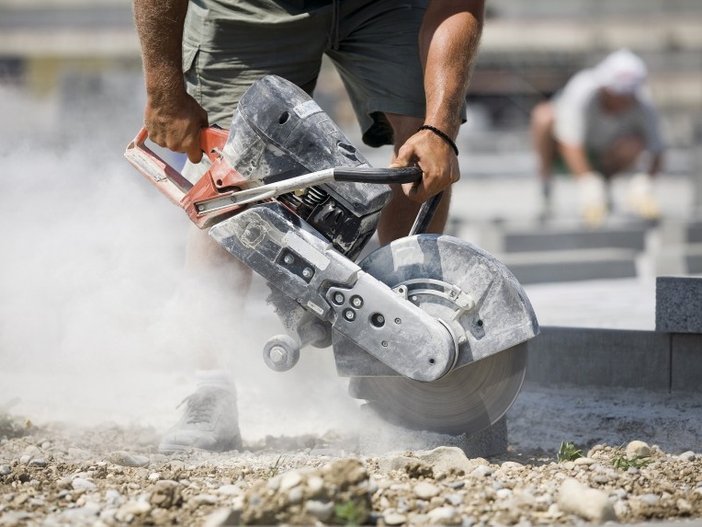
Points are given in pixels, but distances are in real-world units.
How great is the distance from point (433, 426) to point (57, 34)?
58.4 metres

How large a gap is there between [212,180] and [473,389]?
992mm

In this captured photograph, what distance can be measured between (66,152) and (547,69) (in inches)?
1761

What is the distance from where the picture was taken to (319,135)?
5.85 m

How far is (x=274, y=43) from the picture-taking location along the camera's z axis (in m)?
6.53

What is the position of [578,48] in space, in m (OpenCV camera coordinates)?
(6.37, -6.03, 56.63)

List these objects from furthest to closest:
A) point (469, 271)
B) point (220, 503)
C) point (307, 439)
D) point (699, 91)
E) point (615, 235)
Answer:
point (699, 91) → point (615, 235) → point (307, 439) → point (469, 271) → point (220, 503)

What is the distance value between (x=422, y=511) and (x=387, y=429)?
1.60 m

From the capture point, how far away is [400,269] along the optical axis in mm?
5918

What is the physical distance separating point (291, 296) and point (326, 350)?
186 centimetres

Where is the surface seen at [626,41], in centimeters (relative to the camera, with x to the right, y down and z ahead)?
(771, -621, 5663)

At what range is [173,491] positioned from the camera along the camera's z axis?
461cm

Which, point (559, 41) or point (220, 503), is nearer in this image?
point (220, 503)

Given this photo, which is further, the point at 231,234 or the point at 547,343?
the point at 547,343

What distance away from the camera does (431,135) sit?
582 centimetres

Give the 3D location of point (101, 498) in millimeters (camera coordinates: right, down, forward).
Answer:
(-598, 562, 4843)

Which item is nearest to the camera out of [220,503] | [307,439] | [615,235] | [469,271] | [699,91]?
[220,503]

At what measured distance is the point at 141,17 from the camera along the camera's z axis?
596 cm

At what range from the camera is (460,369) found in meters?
5.93

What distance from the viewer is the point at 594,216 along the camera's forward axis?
61.0ft

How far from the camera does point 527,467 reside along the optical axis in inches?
220

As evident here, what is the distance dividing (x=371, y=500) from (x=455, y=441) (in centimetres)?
143

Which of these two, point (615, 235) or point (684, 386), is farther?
point (615, 235)
